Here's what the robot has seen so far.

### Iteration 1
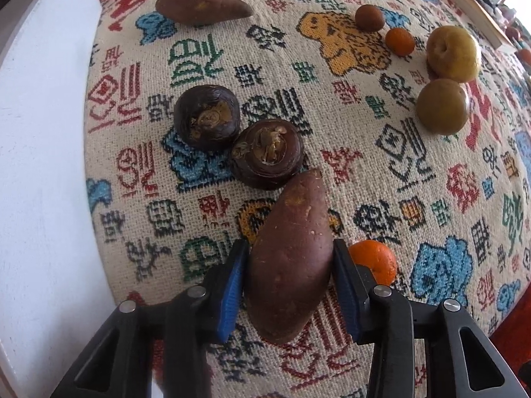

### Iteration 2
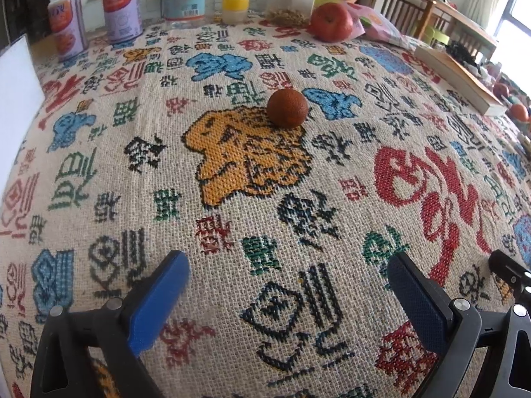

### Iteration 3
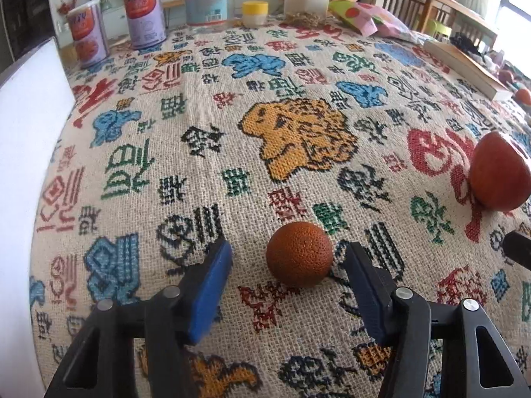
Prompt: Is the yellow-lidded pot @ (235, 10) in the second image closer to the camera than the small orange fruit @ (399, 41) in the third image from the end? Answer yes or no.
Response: no

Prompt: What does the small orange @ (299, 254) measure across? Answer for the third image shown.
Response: about 1.2 inches

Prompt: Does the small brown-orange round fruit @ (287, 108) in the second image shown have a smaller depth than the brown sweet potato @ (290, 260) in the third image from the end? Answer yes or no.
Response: no

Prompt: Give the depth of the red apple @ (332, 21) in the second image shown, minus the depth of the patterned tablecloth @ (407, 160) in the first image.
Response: 5.0 inches

